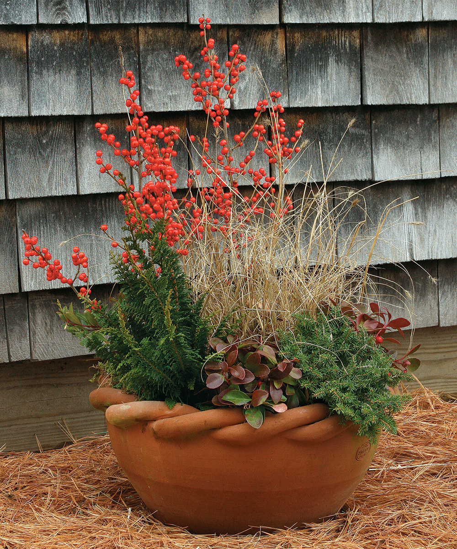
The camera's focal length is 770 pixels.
From one end to the other, the planted container arrangement located at (234,321) is roughly thirty-one inches.
At full length, the dwarf spruce branch located at (346,370) measures close to nine inches.
The dwarf spruce branch located at (346,370) has a depth from the camera of forty-five inches.
The planted container arrangement located at (234,321) lies at roughly forty-nine inches from the camera.
The real width of the green needle foliage located at (147,324) is roughly eight inches.
From the image, the width of the planted container arrangement located at (234,321) is estimated at nineteen inches.
